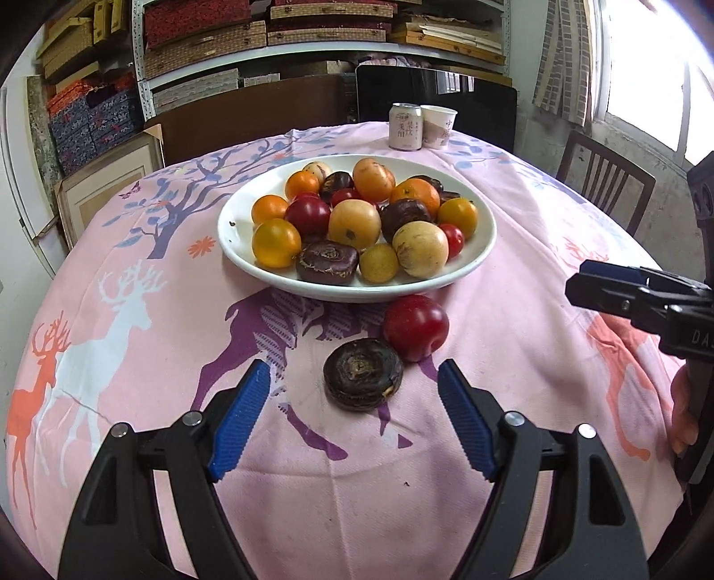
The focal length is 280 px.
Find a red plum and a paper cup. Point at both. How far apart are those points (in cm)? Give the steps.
Red plum: pixel (416, 327), depth ≈ 14.6 cm
Paper cup: pixel (439, 126), depth ≈ 43.4 cm
Gap across the image ≈ 36.1 cm
Depth gap = 43.4 − 14.6 = 28.8 cm
Straight-line distance = √(gap across the image² + depth gap²) = √(36.1² + 28.8²) = 46.2 cm
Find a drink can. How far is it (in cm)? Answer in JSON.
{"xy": [405, 126], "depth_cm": 43.0}
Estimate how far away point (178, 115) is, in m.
0.798
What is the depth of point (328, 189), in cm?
27.3
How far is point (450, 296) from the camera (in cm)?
20.1
